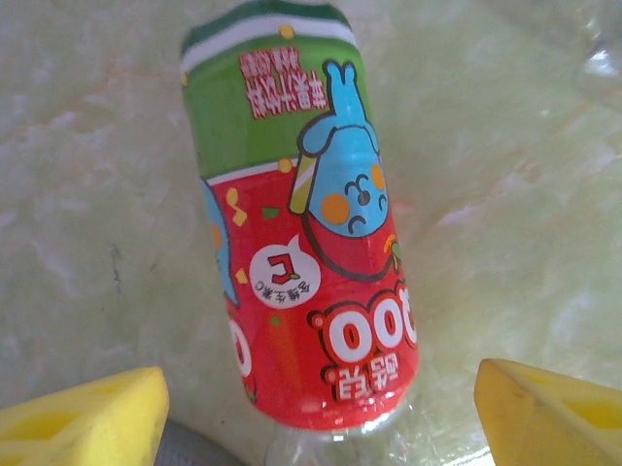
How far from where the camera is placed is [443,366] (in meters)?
0.150

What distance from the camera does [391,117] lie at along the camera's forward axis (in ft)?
0.501

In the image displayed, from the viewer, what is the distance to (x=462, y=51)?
0.145 m

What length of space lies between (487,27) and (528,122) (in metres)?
0.040

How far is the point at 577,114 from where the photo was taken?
135 mm

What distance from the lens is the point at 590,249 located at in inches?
5.31

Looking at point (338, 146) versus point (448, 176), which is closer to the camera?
point (338, 146)

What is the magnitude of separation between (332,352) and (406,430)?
3.12 inches

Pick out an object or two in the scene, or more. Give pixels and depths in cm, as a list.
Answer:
- cartoon-label bottle (301, 243): 10.2 cm

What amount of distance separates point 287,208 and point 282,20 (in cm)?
5.1

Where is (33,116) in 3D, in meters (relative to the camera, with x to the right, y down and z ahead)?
(-0.153, -0.064, 0.204)

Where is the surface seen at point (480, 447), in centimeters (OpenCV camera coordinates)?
(6.5, 8.4, 14.7)

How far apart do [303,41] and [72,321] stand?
189 mm

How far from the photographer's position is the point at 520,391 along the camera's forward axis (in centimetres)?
7.4

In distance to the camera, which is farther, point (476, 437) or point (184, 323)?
point (184, 323)

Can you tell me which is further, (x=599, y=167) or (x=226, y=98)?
(x=599, y=167)

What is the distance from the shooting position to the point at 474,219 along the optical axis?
14.5cm

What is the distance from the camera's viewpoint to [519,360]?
0.142 m
